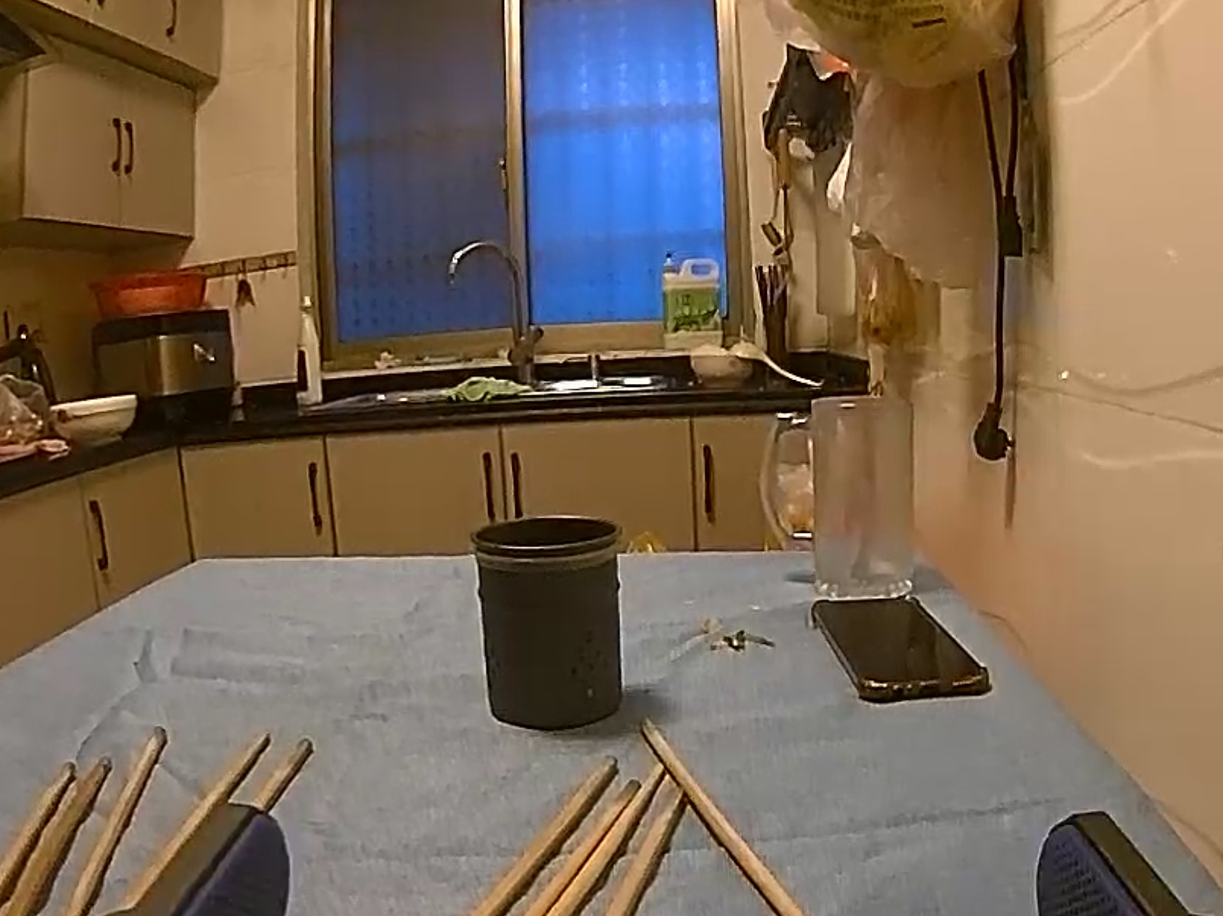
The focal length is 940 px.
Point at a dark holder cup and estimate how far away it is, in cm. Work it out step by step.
Pixel: (552, 626)
Edges: (483, 624), (619, 622)
Apparent span = √((619 − 483)² + (624 − 622)²) = 136 px
Actual span ≈ 7.2 cm
Distance = focal length × actual span / apparent span = 940 × 7.2 / 136 = 49.8 cm
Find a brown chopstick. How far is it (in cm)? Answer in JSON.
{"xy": [644, 860], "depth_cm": 34.8}
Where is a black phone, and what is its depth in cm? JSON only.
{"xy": [898, 653], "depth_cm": 56.2}
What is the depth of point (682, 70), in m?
2.254
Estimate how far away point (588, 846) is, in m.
0.362
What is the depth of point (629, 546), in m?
1.825
